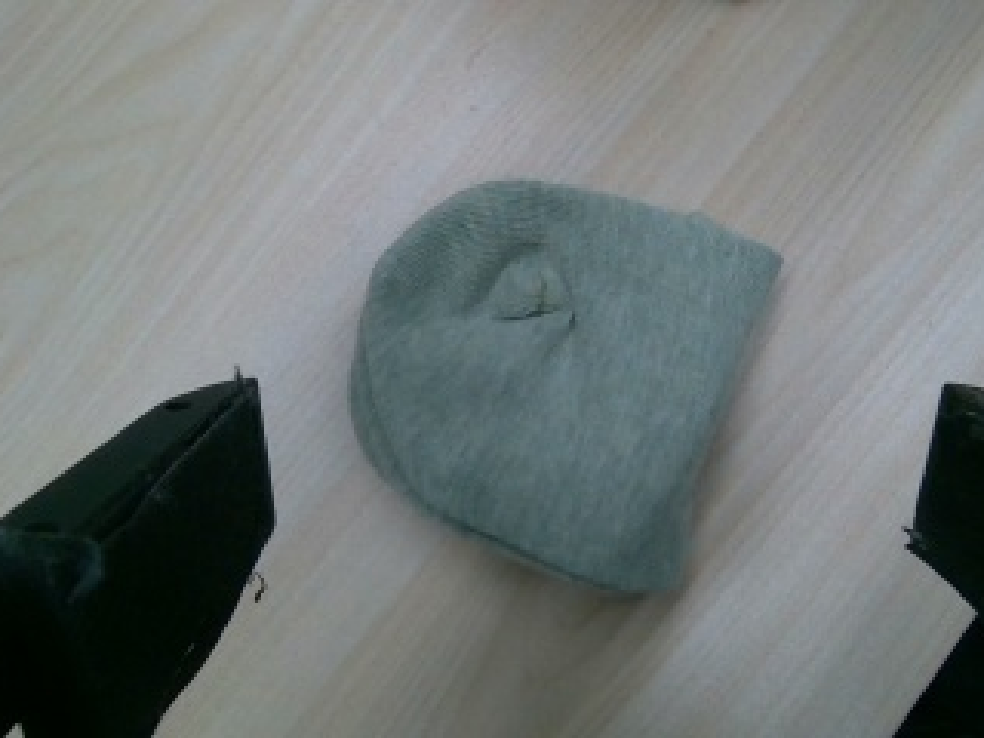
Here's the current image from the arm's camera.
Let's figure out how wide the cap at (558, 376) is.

81 mm

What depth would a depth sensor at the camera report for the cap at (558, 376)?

143 mm

